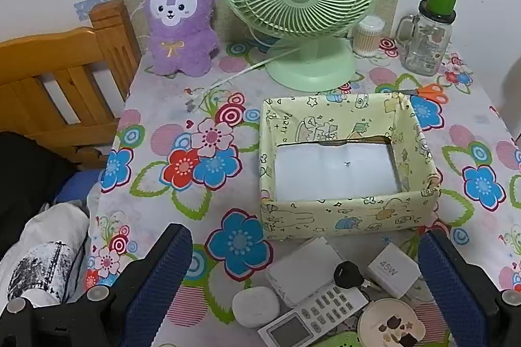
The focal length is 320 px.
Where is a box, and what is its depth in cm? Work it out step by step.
Pixel: (382, 116)
Edge pixels: (343, 95), (352, 233)
Span in the image = sqrt((352 - 343)^2 + (233 - 95)^2) = 138 px
Physical span ≈ 17.8 cm
Distance = focal length * physical span / span in the image = 320 * 17.8 / 138 = 41.3 cm
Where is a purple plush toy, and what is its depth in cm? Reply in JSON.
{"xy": [180, 1], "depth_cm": 49.0}
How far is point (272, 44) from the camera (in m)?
0.642
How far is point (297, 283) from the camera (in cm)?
33.1
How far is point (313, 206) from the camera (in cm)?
31.9
